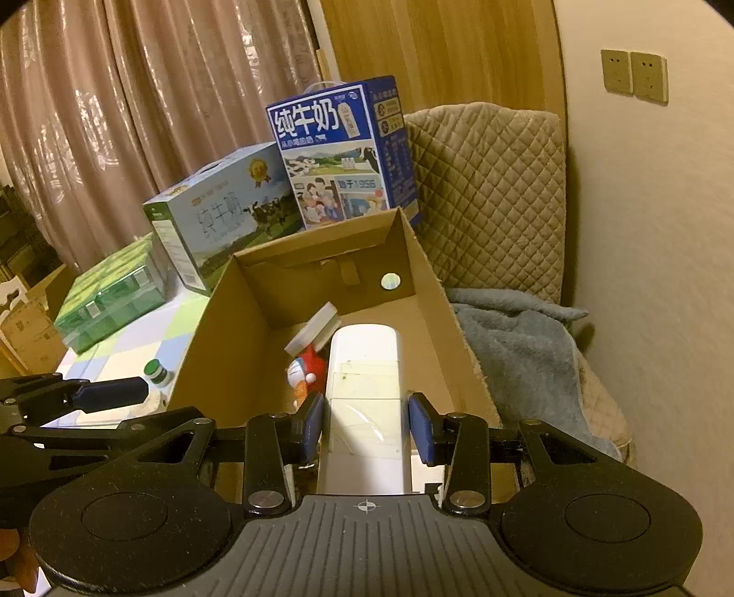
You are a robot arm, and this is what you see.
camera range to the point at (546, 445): 77 mm
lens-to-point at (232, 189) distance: 561 mm
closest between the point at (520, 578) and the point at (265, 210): the point at (520, 578)
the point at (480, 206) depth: 664 mm
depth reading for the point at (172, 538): 41 mm
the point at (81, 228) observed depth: 1341 mm
